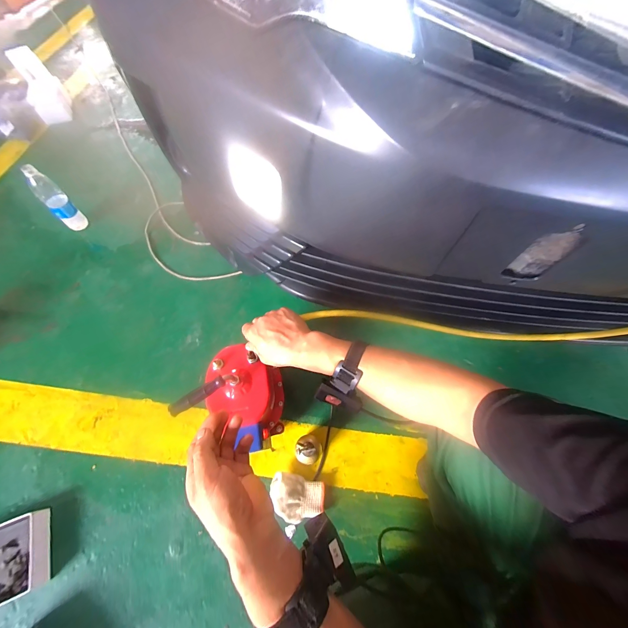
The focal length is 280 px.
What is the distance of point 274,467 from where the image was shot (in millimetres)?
667

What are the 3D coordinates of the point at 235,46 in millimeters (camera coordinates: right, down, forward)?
(-93, -316, 328)

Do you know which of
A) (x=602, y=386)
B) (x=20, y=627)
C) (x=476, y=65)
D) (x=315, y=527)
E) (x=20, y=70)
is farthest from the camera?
(x=20, y=70)

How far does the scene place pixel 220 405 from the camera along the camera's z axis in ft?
1.741

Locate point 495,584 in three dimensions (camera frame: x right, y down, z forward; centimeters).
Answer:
(30.4, 45.4, 46.6)

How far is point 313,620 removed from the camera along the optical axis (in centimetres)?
25.7

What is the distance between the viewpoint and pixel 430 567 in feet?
1.916

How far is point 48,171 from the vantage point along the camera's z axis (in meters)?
1.024

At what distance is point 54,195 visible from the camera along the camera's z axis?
0.862 metres

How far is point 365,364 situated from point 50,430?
813 mm

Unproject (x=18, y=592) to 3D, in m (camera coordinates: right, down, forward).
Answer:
(-0.576, 0.543, 0.541)

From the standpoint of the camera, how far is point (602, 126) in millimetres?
259

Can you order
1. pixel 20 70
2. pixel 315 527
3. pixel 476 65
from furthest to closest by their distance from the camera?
pixel 20 70 → pixel 315 527 → pixel 476 65

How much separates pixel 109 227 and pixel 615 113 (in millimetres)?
1283

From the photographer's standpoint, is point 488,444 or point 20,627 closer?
point 488,444

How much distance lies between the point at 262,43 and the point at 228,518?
1.642 ft

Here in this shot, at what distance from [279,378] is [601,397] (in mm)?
868

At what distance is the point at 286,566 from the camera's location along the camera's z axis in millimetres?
280

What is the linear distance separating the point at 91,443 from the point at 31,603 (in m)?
0.291

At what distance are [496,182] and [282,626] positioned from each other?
0.472 metres

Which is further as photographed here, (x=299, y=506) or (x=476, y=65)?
(x=299, y=506)

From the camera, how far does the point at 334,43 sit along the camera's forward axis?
27.9 centimetres
